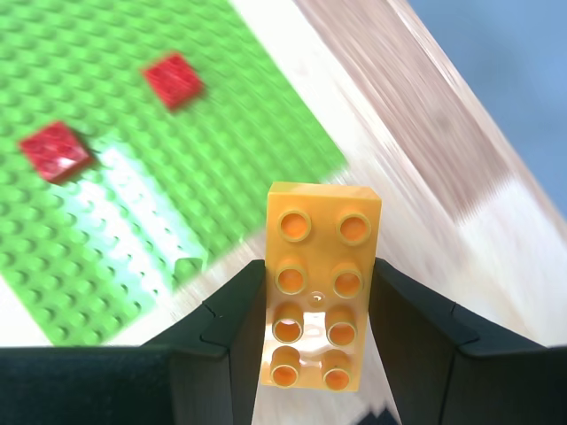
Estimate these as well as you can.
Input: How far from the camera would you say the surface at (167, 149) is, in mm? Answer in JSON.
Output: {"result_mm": 272}
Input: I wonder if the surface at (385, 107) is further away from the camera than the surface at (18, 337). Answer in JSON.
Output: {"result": true}
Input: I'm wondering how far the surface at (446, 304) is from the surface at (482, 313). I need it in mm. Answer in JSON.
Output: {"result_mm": 274}
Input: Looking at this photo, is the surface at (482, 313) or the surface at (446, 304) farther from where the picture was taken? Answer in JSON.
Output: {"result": "surface at (482, 313)"}
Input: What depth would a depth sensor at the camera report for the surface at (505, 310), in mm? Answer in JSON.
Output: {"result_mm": 307}
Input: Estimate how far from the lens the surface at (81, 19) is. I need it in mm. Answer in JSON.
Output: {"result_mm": 272}
